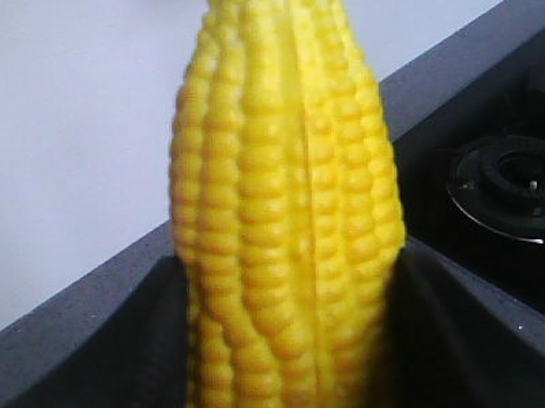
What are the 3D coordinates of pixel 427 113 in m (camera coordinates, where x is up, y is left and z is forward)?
(0.108, -0.185, 0.792)

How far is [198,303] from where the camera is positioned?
111 millimetres

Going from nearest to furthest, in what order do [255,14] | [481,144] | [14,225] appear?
1. [255,14]
2. [14,225]
3. [481,144]

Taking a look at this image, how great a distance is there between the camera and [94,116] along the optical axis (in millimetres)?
554

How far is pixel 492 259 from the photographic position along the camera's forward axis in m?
0.630

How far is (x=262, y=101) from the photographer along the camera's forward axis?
100mm

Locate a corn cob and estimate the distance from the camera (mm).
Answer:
(285, 173), 102 mm

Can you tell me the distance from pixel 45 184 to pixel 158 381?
491mm

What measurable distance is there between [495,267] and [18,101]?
0.434m

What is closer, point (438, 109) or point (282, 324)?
point (282, 324)

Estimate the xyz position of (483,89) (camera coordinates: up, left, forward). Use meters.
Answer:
(0.147, -0.269, 0.842)

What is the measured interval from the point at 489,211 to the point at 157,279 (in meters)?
0.605

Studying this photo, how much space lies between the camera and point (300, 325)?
0.106 meters

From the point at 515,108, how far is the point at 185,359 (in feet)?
2.564

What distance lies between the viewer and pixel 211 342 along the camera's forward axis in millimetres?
109

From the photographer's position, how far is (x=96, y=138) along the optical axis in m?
0.565

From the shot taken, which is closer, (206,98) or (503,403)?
(503,403)

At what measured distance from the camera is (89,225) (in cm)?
60.4
